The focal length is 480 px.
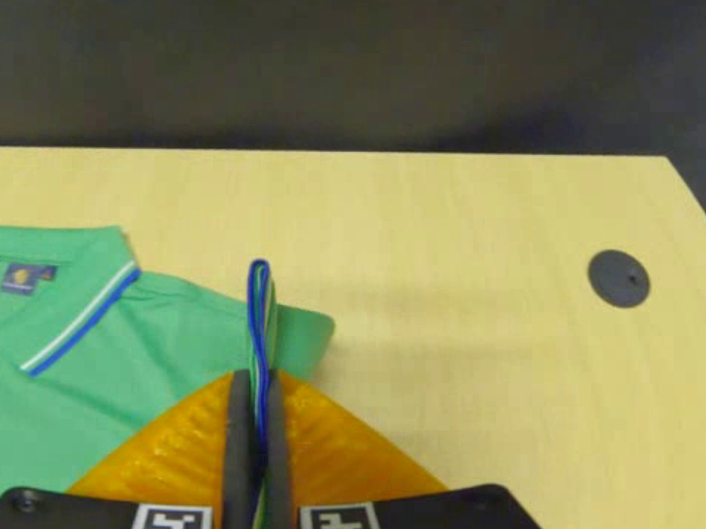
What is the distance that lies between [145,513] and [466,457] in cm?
20.9

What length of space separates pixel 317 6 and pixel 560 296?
27.7cm

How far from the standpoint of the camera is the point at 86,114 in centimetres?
34.3

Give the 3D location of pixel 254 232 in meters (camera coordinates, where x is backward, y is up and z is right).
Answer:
(-0.323, 0.025, -0.068)

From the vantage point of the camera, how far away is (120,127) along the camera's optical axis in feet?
1.178

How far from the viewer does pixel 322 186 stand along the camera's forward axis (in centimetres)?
35.6

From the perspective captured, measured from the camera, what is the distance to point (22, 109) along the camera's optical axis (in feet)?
1.086

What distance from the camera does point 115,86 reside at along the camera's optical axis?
0.320m

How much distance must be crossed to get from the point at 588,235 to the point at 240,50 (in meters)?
0.310

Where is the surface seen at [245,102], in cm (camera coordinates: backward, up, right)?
(-34.5, 14.3, -8.2)

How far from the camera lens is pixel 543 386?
265mm

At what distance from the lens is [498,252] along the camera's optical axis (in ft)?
1.077

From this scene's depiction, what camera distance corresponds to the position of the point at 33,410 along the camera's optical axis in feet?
0.708

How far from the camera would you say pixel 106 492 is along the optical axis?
71 mm

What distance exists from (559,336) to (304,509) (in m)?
0.255

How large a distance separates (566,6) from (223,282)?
0.324 meters

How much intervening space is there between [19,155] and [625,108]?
0.558 m

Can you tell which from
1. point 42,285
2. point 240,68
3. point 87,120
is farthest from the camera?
point 87,120

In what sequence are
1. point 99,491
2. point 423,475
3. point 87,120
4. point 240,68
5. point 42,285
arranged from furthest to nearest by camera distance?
point 87,120 → point 240,68 → point 42,285 → point 423,475 → point 99,491

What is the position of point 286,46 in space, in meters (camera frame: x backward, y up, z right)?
(-0.300, 0.173, -0.042)

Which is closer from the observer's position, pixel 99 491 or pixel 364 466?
pixel 99 491

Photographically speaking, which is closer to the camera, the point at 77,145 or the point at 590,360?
the point at 590,360

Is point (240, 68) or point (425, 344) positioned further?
point (240, 68)
